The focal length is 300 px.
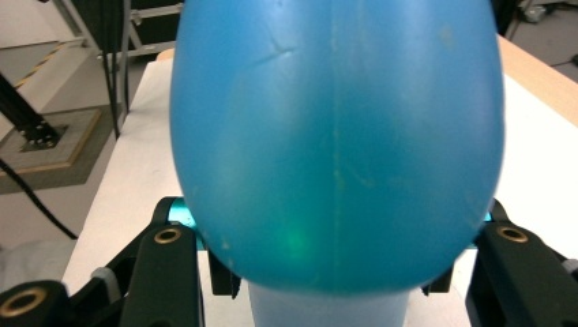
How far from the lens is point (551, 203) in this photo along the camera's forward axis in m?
0.245

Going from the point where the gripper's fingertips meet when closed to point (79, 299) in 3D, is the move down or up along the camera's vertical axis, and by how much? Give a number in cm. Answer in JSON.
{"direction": "down", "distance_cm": 2.4}

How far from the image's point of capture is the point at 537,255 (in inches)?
2.59

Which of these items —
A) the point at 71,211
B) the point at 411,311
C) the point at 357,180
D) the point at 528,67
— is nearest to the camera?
the point at 357,180

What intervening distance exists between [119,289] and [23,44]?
3.418m

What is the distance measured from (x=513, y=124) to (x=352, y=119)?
0.350 m

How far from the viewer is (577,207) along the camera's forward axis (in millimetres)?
240

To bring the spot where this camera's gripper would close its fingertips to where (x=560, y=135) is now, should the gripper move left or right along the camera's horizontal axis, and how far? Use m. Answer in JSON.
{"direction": "right", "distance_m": 0.265}

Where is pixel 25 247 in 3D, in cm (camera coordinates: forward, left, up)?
(40.5, 36.2, -11.6)

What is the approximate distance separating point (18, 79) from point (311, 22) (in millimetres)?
2794

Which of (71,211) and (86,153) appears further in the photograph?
(86,153)

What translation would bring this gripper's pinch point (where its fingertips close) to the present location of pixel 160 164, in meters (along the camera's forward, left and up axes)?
(0.216, 0.152, 0.005)

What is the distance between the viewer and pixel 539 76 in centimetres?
38.7

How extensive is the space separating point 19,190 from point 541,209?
5.527ft

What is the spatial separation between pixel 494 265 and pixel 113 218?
305 mm

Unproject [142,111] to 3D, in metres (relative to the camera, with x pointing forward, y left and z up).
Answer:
(0.407, 0.201, 0.072)

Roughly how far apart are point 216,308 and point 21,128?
5.707ft

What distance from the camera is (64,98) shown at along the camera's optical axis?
179.8 centimetres

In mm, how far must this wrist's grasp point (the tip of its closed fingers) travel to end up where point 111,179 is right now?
289

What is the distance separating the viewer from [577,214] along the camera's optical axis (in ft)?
0.776

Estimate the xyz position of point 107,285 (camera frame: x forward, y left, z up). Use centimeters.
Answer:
(7.1, 4.4, -3.0)

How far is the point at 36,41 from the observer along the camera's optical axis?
2.486 meters

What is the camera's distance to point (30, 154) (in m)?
1.415

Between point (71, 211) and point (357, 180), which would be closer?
point (357, 180)

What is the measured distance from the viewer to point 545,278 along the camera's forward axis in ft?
0.194

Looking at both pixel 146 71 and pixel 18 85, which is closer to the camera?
pixel 146 71

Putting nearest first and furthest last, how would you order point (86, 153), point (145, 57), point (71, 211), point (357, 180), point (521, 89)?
1. point (357, 180)
2. point (521, 89)
3. point (71, 211)
4. point (86, 153)
5. point (145, 57)
